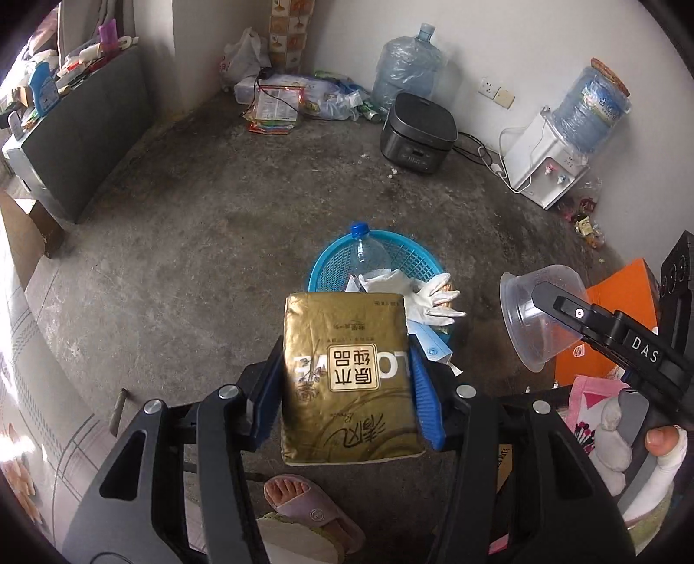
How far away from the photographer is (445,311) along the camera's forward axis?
42.1 cm

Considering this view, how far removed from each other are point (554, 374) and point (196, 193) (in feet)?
4.353

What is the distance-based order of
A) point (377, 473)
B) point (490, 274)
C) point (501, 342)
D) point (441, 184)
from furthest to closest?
point (441, 184) > point (490, 274) > point (501, 342) > point (377, 473)

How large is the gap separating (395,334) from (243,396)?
0.064 m

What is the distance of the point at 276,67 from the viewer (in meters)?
0.947

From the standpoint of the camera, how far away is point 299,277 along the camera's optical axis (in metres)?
0.646

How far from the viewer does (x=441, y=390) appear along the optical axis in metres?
0.079

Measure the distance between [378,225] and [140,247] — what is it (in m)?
0.704

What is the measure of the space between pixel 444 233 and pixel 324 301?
775 millimetres

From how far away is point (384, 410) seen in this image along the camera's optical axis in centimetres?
9.0

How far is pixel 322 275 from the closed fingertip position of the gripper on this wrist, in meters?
0.316

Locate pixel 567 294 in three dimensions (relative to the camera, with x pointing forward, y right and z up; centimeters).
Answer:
(12.9, 14.1, -1.2)

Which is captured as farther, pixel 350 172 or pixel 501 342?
pixel 350 172

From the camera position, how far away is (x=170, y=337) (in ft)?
1.692

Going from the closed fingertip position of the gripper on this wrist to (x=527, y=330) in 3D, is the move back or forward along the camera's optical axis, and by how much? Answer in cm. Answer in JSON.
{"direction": "forward", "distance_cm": 2.0}

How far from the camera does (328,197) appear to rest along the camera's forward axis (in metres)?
0.768

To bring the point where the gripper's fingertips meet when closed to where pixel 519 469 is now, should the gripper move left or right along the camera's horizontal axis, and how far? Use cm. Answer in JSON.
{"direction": "right", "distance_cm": 5.1}

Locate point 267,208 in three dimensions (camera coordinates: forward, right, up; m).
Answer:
(0.712, -0.230, 0.189)

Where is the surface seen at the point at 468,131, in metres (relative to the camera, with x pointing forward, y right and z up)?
(1.139, 0.616, 0.746)

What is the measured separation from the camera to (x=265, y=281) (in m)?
0.624

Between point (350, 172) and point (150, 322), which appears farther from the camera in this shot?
point (350, 172)

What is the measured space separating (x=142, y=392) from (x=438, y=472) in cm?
74.8

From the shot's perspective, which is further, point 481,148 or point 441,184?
point 481,148

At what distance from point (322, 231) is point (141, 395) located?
644 mm

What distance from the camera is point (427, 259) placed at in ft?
1.582

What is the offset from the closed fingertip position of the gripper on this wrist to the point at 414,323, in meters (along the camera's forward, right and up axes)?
(0.270, 0.101, -0.039)

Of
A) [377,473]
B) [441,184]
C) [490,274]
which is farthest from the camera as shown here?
[441,184]
